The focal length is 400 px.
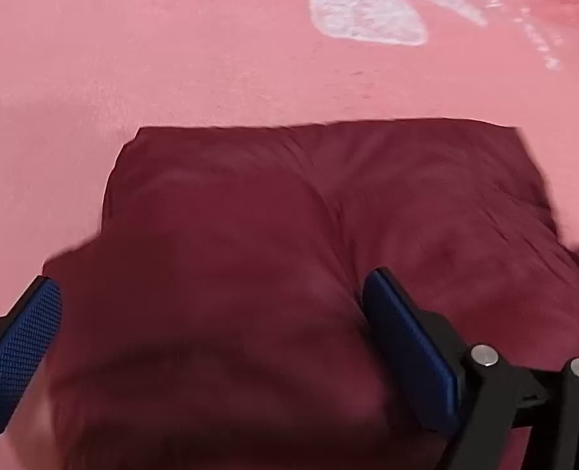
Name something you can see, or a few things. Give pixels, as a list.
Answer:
- dark maroon garment [307,209]

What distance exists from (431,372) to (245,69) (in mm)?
228

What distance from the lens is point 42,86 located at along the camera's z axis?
21.4 centimetres

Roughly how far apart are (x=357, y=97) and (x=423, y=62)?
0.284 feet

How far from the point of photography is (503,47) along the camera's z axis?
333 millimetres

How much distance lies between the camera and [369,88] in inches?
10.43

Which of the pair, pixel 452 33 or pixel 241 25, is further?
pixel 452 33

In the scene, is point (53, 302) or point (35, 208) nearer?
point (53, 302)

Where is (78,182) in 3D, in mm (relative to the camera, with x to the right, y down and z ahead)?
(-114, -26, 194)

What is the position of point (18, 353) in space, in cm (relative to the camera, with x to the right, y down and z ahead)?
(-6.4, 3.3, 7.9)

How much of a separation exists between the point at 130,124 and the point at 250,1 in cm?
15.5

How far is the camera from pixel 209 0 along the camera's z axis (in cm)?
27.2

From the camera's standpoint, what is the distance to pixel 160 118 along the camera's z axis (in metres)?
0.221

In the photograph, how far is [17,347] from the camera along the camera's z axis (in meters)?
0.078

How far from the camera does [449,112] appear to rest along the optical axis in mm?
270

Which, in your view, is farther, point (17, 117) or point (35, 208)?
point (17, 117)

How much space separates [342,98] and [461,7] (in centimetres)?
23.0

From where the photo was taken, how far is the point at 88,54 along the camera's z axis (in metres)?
0.230
